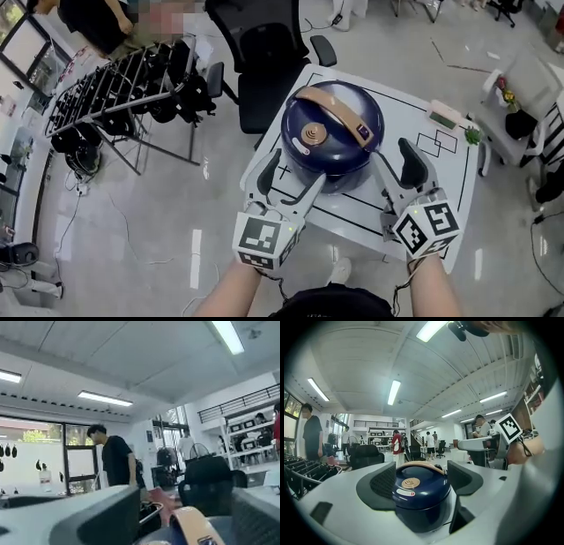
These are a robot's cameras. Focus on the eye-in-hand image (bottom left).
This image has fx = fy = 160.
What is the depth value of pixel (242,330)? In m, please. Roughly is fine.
1.77 m.

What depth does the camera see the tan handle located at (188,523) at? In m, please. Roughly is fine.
Approximately 0.21 m.

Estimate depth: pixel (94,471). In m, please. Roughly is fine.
That's 4.81 m.

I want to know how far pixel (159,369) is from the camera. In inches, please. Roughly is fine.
Around 112 in.

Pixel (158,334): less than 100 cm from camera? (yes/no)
no

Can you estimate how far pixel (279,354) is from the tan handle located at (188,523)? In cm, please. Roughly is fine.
I'd say 389 cm.

